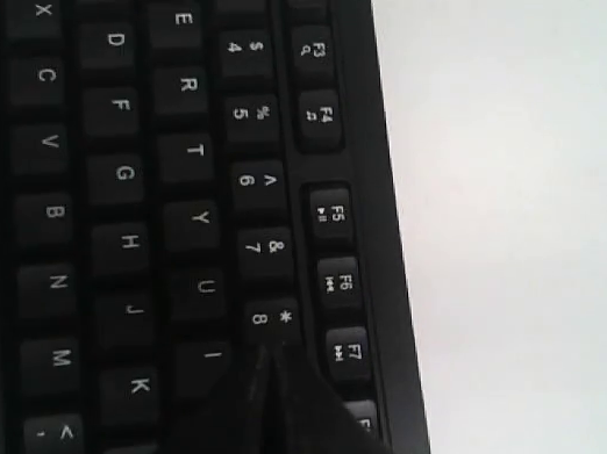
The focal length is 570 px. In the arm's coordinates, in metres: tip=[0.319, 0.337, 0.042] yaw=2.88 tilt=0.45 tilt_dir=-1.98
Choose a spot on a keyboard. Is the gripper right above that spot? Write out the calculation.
Keyboard: pixel (156, 192)
Going straight down, the gripper lands at: (259, 394)
Gap right in the picture ≈ -0.029 m
Gap up in the picture ≈ 0.052 m
Picture right, in the arm's axes = (cos(yaw), sin(yaw)) = (cos(2.88), sin(2.88)) = (-0.966, 0.259)
Picture up, in the arm's axes = (-sin(yaw), cos(yaw)) = (-0.259, -0.966)
Move = gap right · picture right + gap up · picture up = -0.029 · (-0.966, 0.259) + 0.052 · (-0.259, -0.966) = (0.015, -0.058) m
Target = tip + move = (0.319, 0.337) + (0.015, -0.058) = (0.334, 0.279) m
Distance to move = √(0.015² + (-0.058)²) = 0.060 m
Lined up (within 0.02 m)? 0.060 ≥ 0.02, so no
